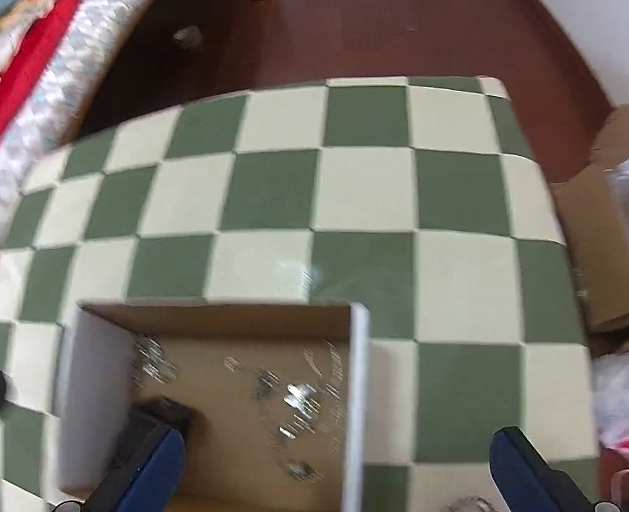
How far back is the spot at pixel (x=440, y=57) relative to the spot at pixel (x=20, y=294), as seen by the camera?
=> 67.6 cm
please estimate depth for the spot at pixel (x=181, y=387)
=> 24.8 cm
Are the camera and the spot at pixel (x=341, y=38) separated by more than 300 cm? (Y/N)
=> N
How far into the scene is the spot at pixel (x=463, y=394), counting from the camera?
=> 22.0 cm
depth of the spot at pixel (x=400, y=466)
=> 20.8 cm
Depth of the spot at pixel (x=144, y=412) from the viewer?
=> 20.1 cm
Give the 3D distance separating the spot at pixel (x=463, y=394) and the spot at pixel (x=20, y=294).
=> 41.4 cm
The spot at pixel (x=440, y=57) from the spot at pixel (x=144, y=412), distance?
=> 114.3 cm
